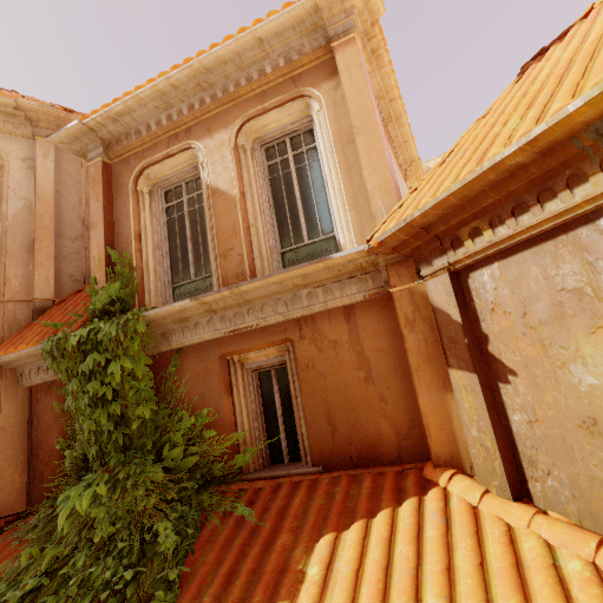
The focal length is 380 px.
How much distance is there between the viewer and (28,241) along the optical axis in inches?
328

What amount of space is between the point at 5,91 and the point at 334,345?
11.2 m

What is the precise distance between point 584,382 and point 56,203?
10184mm

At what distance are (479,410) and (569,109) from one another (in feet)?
8.91

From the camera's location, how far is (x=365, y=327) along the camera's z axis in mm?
5025

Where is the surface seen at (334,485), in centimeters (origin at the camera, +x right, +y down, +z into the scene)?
(42, 222, 474)

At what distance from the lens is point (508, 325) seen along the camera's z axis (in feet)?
11.5

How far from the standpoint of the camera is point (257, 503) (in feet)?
16.1

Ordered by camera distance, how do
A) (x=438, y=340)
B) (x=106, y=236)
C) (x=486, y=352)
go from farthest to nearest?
(x=106, y=236)
(x=438, y=340)
(x=486, y=352)

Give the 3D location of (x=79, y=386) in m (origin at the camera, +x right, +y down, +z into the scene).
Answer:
(-3.50, 1.32, 6.34)

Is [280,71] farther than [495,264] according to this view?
Yes

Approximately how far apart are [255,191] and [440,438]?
14.6 feet

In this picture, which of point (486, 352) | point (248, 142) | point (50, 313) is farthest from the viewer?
point (50, 313)

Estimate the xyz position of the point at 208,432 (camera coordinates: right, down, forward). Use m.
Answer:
(-1.34, 1.89, 5.78)

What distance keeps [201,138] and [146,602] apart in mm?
6351

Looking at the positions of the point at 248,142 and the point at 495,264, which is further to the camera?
the point at 248,142

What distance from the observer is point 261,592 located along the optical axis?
366cm

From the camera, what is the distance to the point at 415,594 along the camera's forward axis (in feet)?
10.2

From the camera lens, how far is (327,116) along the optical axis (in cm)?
550

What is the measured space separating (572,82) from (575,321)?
1.83 metres

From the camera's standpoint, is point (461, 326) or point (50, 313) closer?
point (461, 326)

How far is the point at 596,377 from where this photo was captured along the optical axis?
288 cm

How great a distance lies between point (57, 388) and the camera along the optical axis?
24.0ft
